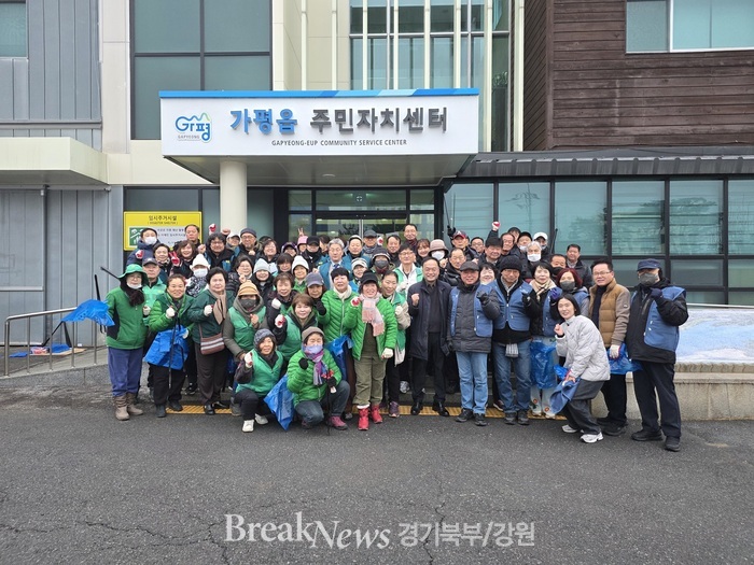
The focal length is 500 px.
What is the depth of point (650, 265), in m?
4.435
